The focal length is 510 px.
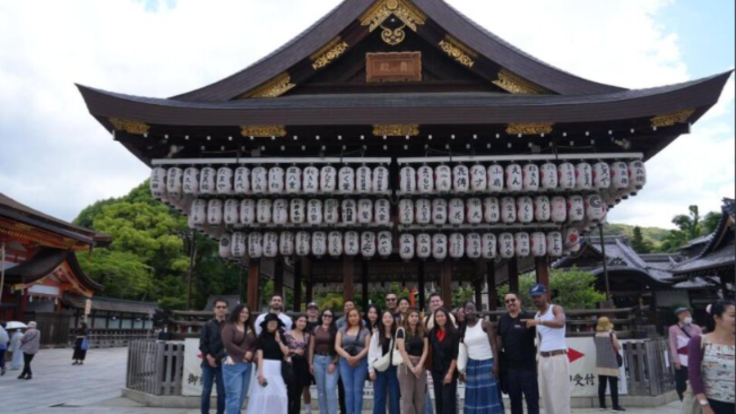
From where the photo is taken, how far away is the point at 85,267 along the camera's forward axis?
39.1 meters

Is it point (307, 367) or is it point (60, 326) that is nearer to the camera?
point (307, 367)

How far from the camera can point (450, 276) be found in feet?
43.0

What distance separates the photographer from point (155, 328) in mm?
14734

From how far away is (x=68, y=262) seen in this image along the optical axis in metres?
29.9

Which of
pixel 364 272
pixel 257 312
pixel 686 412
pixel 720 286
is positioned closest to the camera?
pixel 686 412

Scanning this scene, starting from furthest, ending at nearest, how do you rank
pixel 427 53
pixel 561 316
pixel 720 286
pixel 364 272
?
pixel 720 286 > pixel 364 272 > pixel 427 53 > pixel 561 316

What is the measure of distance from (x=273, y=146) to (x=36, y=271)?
2066cm

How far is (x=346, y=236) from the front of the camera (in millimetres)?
11820

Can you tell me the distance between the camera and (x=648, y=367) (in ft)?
33.5

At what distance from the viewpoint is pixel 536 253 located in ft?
38.6

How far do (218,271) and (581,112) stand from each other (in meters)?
40.6

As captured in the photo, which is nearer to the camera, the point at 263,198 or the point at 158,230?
the point at 263,198

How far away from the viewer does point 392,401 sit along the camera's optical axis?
772cm

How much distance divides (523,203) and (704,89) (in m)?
4.40

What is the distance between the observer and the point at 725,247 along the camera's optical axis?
26734mm

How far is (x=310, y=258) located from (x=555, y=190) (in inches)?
339

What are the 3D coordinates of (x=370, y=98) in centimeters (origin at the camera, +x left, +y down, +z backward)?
(-6, -278, -1298)

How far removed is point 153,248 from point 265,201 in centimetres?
3593

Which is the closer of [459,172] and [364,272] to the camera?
[459,172]

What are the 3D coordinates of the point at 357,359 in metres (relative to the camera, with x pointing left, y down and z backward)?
(0.16, 2.29, -7.64)

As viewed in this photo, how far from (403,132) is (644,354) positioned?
22.2ft

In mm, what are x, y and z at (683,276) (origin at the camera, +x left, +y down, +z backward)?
(-16894, 3707, -27203)
